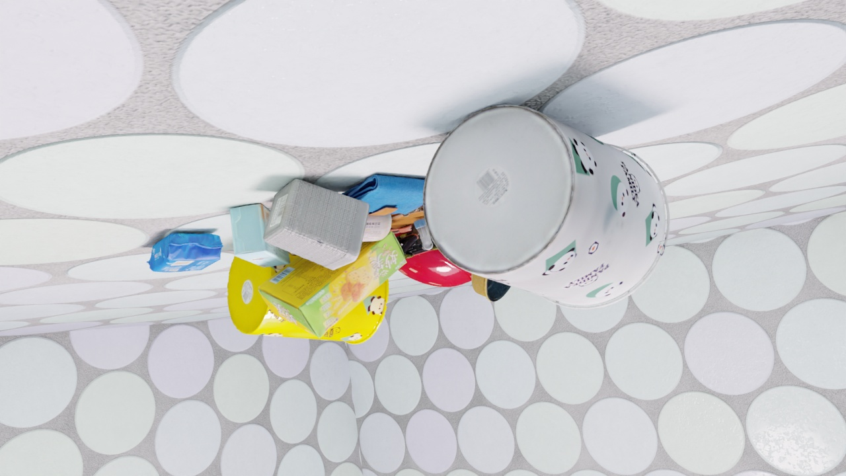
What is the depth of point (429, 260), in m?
1.192
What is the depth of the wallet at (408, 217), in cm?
107.2
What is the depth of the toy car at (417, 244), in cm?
115.5
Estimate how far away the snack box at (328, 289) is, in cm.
104.3
